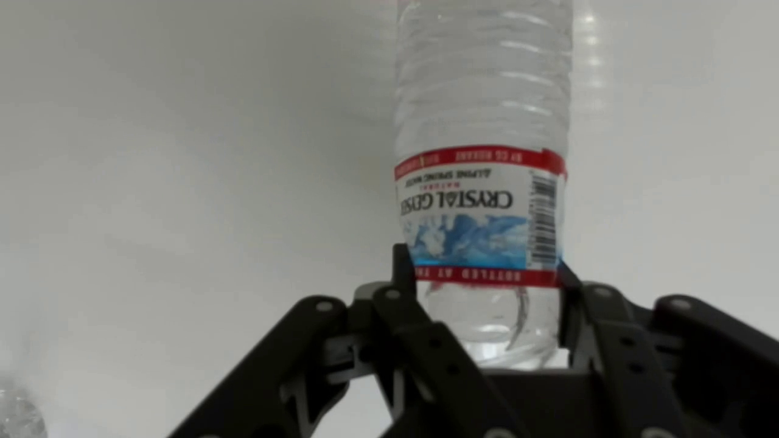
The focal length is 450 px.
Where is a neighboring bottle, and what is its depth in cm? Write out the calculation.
Position in the image: (482, 72)
Edge pixels: (395, 179), (564, 184)
Apparent size = √((564 − 395)² + (184 − 179)²) = 169 px
True size ≈ 5.4 cm
Depth = focal length × true size / apparent size = 450 × 5.4 / 169 = 14.4 cm
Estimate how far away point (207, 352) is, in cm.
24.6
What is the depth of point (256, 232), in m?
0.24
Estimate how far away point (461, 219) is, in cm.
13.4
